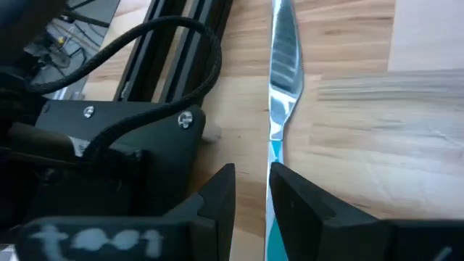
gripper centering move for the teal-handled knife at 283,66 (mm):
19 to the right, then 45 up
